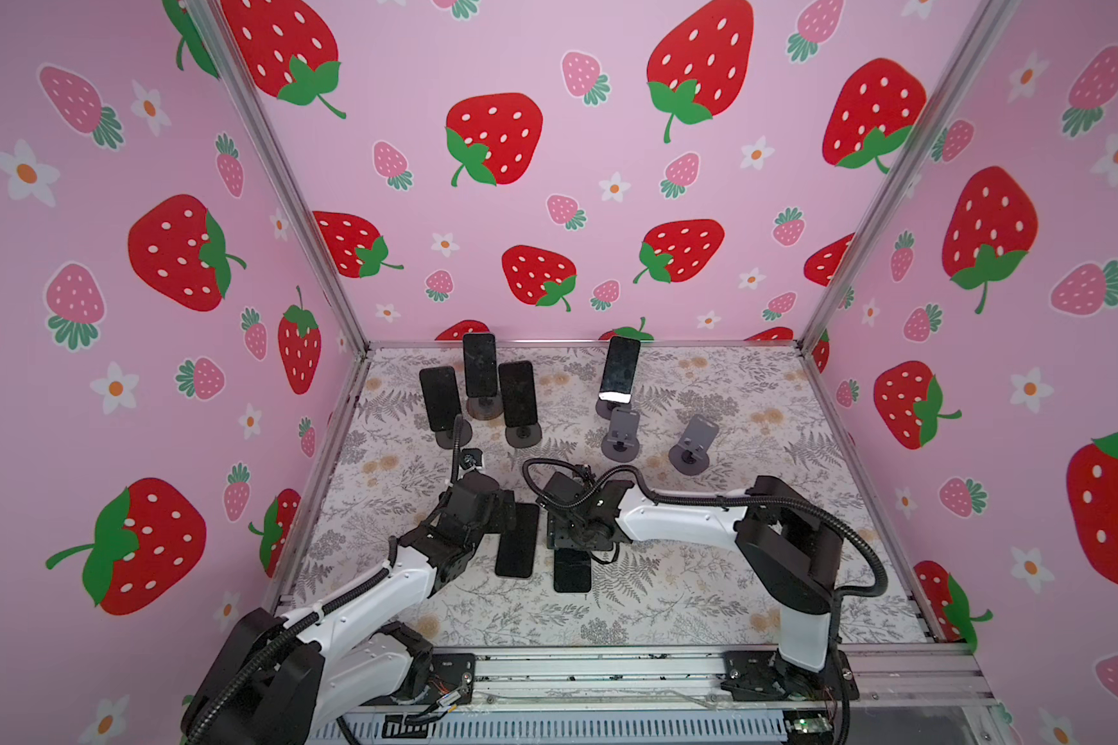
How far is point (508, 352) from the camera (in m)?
1.225
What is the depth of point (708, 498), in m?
0.557
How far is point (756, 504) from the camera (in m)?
0.524
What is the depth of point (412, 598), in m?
0.565
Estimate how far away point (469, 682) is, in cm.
74.8
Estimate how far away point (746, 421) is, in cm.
108.4
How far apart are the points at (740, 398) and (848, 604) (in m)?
0.471
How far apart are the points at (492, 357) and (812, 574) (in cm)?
72.2
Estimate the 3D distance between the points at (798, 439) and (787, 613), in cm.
57.5
